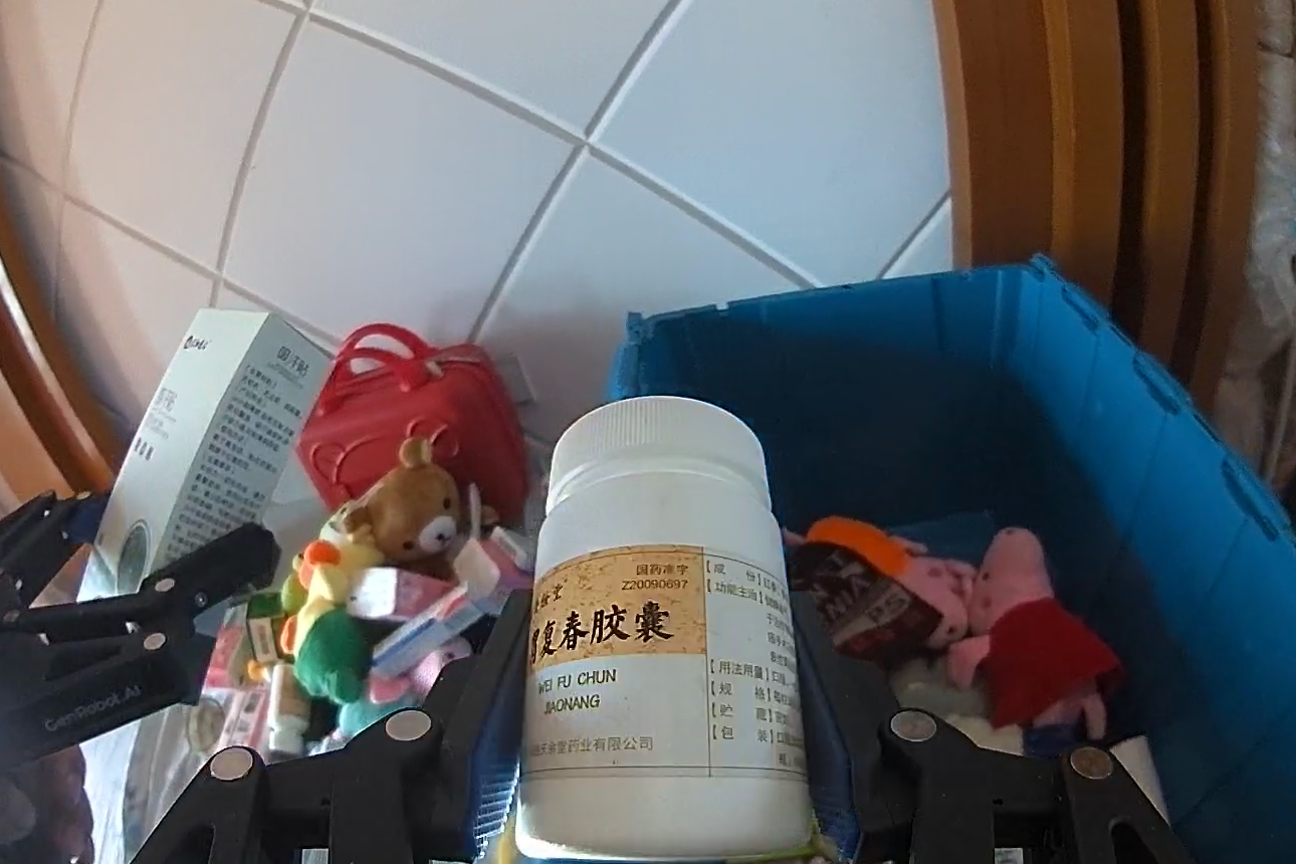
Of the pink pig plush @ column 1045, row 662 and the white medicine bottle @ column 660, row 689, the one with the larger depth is the pink pig plush.
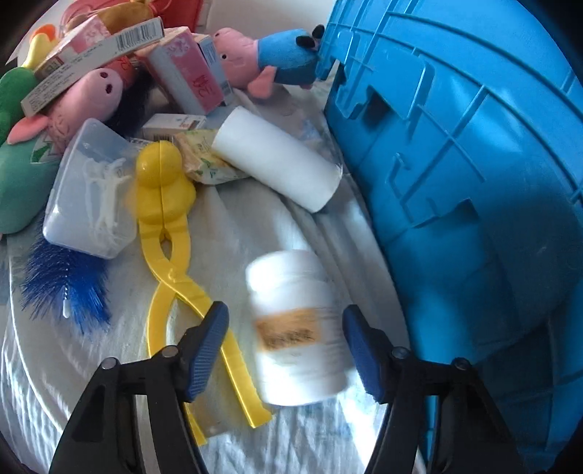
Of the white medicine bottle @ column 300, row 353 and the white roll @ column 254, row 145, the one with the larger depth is the white roll.
